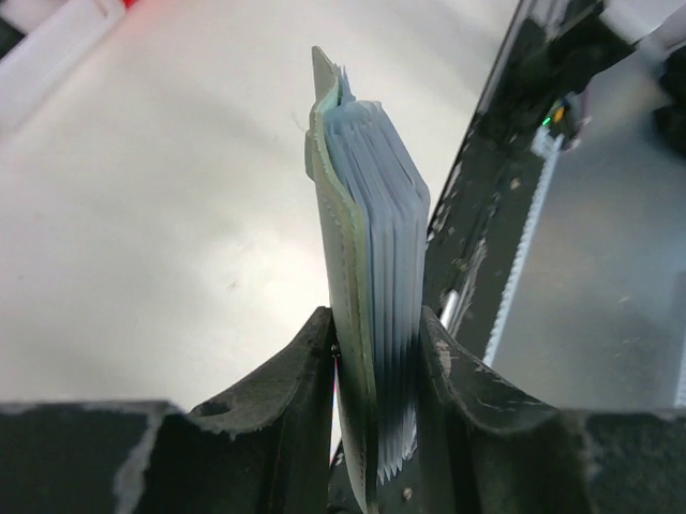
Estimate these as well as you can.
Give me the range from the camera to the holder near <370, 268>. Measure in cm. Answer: Roughly 9.6 cm.
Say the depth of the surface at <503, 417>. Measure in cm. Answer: About 6.6 cm from the camera.
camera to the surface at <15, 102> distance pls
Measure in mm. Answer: Close to 311 mm.
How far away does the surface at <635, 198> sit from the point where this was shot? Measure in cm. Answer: About 63.3 cm from the camera.
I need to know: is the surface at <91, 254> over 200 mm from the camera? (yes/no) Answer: Yes.
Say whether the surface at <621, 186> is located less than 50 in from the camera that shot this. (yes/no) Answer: Yes.
